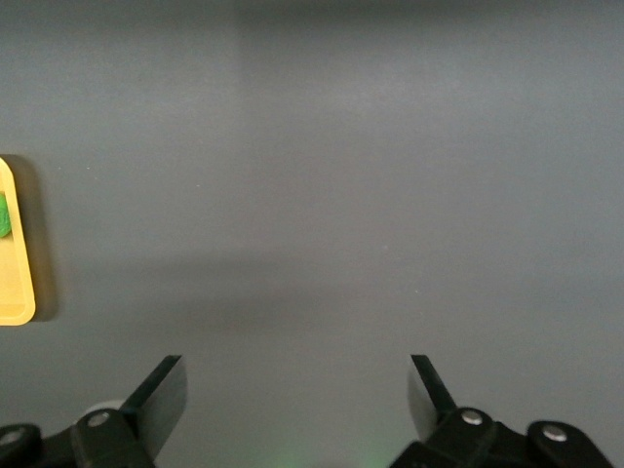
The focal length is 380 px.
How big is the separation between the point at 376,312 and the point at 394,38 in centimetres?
39.4

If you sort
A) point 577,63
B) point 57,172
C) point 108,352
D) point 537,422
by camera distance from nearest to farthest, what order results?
point 537,422, point 577,63, point 57,172, point 108,352

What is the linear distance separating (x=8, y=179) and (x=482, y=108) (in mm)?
673

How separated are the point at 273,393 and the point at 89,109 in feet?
1.701

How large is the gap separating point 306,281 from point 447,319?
22.8 centimetres

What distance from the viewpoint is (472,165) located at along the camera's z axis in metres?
0.535

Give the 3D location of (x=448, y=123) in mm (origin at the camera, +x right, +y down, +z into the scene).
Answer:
(187, -156, 523)

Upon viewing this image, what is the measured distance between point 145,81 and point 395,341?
53.5 centimetres

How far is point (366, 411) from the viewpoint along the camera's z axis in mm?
632

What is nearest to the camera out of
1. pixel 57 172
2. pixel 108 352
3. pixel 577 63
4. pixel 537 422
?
pixel 537 422

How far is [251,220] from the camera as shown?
1.845ft

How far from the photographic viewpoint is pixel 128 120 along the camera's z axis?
1.751ft

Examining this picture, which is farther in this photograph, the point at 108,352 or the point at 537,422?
the point at 108,352

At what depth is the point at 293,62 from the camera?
0.511 meters

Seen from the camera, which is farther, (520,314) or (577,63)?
(520,314)

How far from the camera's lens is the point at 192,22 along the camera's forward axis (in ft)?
1.649

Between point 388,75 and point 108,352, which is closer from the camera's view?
point 388,75

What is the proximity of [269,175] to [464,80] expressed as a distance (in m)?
0.298

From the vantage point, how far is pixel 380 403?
24.68 inches

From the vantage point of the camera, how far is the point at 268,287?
585 millimetres

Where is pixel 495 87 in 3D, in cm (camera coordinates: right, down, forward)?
(24.7, -20.2, 51.1)

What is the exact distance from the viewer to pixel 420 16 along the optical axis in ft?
1.620

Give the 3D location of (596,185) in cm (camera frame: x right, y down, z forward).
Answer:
(40.5, -7.2, 53.7)
